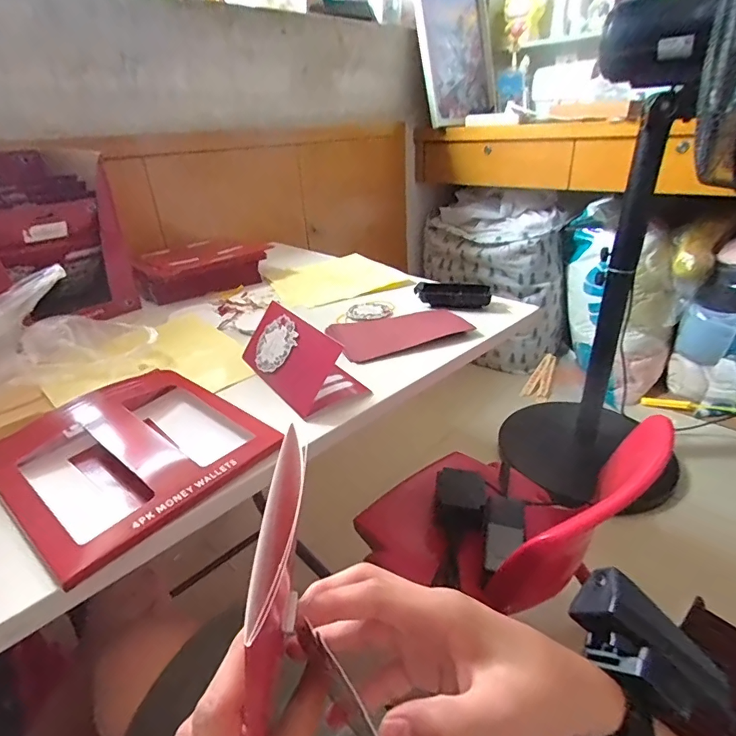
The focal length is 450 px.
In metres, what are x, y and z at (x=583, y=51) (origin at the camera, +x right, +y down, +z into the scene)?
(0.723, -1.063, 1.506)

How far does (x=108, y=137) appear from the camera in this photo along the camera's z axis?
0.903 meters

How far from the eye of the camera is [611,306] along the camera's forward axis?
1110mm

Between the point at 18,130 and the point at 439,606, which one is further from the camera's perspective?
the point at 18,130

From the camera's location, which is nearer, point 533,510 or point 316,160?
point 533,510

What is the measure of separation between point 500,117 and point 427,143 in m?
0.238

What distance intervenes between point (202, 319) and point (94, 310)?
183 mm

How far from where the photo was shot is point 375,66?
50.95 inches

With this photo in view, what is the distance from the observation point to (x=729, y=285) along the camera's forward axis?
4.012ft

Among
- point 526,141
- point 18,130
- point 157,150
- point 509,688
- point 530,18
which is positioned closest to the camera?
point 509,688

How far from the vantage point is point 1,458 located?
422 mm

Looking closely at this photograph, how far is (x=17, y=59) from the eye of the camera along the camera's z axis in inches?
30.17

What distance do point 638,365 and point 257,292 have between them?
1172 millimetres

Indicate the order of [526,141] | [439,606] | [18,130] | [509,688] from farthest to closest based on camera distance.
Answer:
[526,141] > [18,130] > [439,606] > [509,688]

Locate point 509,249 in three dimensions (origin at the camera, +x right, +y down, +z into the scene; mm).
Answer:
(447, -376, 1424)

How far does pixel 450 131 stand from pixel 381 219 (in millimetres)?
352

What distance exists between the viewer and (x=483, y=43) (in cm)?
151.7

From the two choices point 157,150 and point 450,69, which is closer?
point 157,150

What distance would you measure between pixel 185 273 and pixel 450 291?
46.2 centimetres

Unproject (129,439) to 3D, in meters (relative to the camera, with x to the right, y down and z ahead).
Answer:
(-0.226, 0.067, 0.424)

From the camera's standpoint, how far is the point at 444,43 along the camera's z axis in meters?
1.571

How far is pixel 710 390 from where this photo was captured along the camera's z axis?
1.338 meters

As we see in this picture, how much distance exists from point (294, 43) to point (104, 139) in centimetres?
54.1
